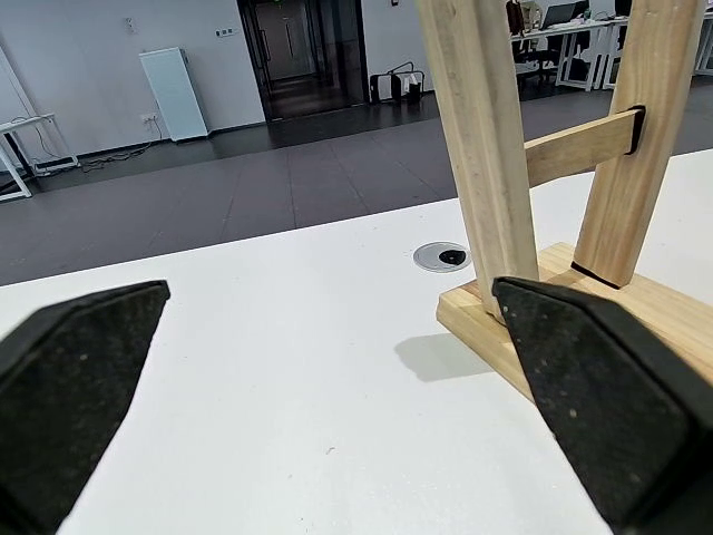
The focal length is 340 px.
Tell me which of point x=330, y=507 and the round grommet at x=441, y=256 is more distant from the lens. The round grommet at x=441, y=256.
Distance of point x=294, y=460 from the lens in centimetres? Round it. 21 cm.
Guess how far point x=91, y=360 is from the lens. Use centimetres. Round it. 7 cm.
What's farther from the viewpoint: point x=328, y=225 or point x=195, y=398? Point x=328, y=225.
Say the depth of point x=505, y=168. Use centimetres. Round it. 18 cm.
